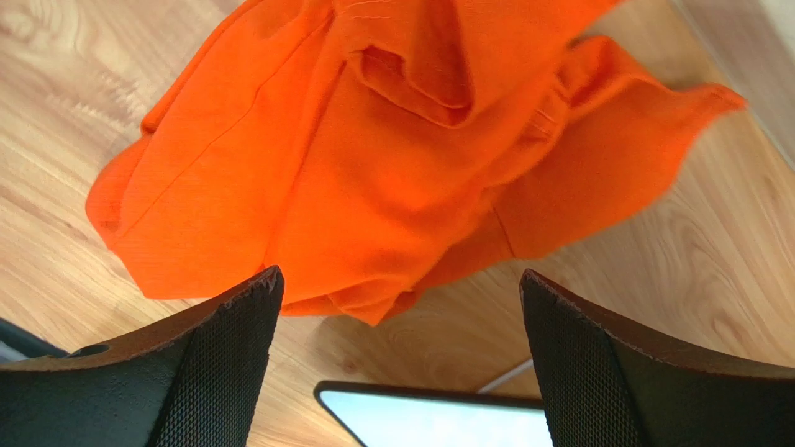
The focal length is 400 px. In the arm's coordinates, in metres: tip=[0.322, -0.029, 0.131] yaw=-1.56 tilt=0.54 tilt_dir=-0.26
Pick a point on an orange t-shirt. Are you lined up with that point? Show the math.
Orange t-shirt: at (390, 143)
Where the gripper would land: (382, 219)
Gap right in the picture ~ 0.003 m
Gap up in the picture ~ 0.040 m
Picture right, in the arm's axes = (cos(yaw), sin(yaw)) = (cos(-1.56), sin(-1.56)) = (0.011, -1.000)
Picture up, in the arm's axes = (-sin(yaw), cos(yaw)) = (1.000, 0.011)
Move = gap right * picture right + gap up * picture up = 0.003 * (0.011, -1.000) + 0.040 * (1.000, 0.011) = (0.040, -0.003) m
New position = tip + move = (0.322, -0.029) + (0.040, -0.003) = (0.362, -0.032) m
Length of the move = sqrt(0.040**2 + (-0.003)**2) = 0.040 m
Lined up (within 0.02 m)? 0.040 >= 0.02, so no
